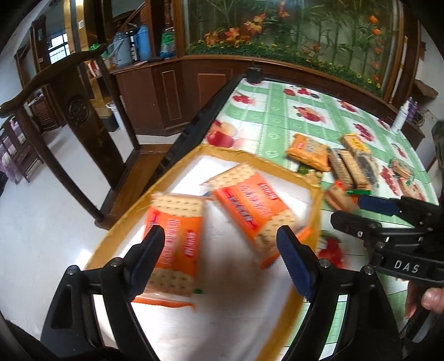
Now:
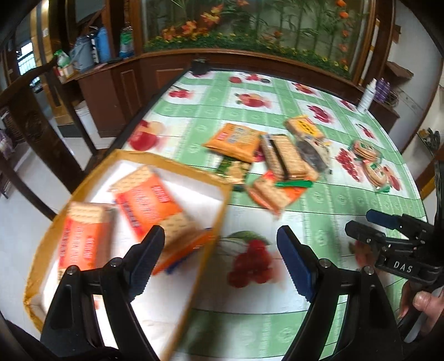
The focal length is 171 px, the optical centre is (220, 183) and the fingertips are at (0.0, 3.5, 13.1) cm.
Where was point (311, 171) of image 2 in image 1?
[367, 183]
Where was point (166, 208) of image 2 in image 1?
[275, 205]
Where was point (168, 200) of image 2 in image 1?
[276, 197]
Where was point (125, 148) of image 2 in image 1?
[205, 144]
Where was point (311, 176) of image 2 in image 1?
[368, 188]
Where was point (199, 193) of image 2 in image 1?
[288, 195]
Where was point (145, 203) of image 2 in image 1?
[254, 199]
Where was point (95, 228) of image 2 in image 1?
[196, 222]
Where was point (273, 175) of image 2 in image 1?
[342, 184]
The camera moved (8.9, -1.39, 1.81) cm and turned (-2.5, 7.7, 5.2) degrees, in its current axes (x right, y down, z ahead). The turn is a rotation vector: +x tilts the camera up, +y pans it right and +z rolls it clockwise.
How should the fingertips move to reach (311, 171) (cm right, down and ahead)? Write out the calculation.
Match in image 1: (367, 183)
Lens distortion: too large to triangulate
Estimated depth ≈ 23.6 cm
Right of the camera ≈ 14.0 cm
Down from the camera ≈ -1.9 cm
From the fingertips = (right, down, depth) - fingertips = (14.0, -1.9, 23.6) - (0.0, 3.5, 13.1) = (14.0, -5.4, 10.5) cm
Between the fingers? no
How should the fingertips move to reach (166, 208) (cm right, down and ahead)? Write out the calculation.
Match in image 1: (275, 205)
Lens distortion: small
Without the rotation = (275, 205) rotated by (2.5, -7.7, -5.2) degrees = (252, 193)
Disparity in x = 252 - 166 = 86 px
Pixels from centre = 252 - 220 = 32 px
Depth = (focal length × move right - pixels from centre × move ahead) / disparity = (171 × 8.9 - 32 × 1.81) / 86 = (1521.9 - 57.92) / 86 = 1463.98 / 86 = 17.0 cm
Right of the camera ≈ -5.6 cm
Down from the camera ≈ 2.7 cm
From the fingertips = (right, down, depth) - fingertips = (-5.6, 2.7, 17.0) - (0.0, 3.5, 13.1) = (-5.6, -0.8, 3.9) cm
Between the fingers? no
